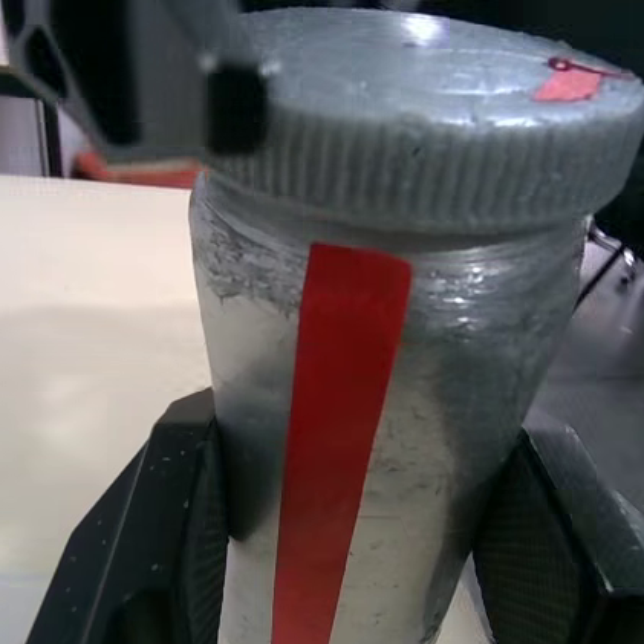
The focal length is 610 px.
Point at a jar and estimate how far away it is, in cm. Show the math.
Position in the image: (341, 461)
Edges: (195, 281), (525, 408)
Apparent span = sqrt((525 - 195)^2 + (408 - 281)^2) = 354 px
Physical span: about 4.0 cm
Distance = focal length * physical span / apparent span = 610 * 4.0 / 354 = 6.9 cm
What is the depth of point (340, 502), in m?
0.070
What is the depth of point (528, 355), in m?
0.063
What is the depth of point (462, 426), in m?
0.065
